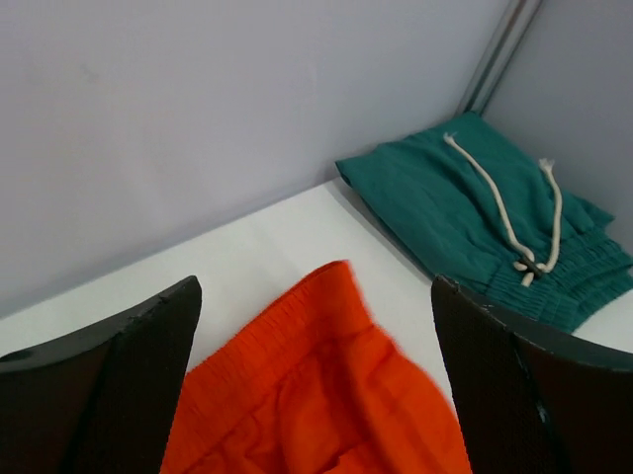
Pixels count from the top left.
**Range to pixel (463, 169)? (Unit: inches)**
17.2 inches

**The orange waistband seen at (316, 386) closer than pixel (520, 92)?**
Yep

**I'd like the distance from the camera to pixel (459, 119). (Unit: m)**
0.526 metres

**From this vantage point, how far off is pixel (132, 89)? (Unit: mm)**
243 millimetres

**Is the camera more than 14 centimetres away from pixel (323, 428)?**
Yep

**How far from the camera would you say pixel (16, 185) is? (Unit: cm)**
23.8 centimetres

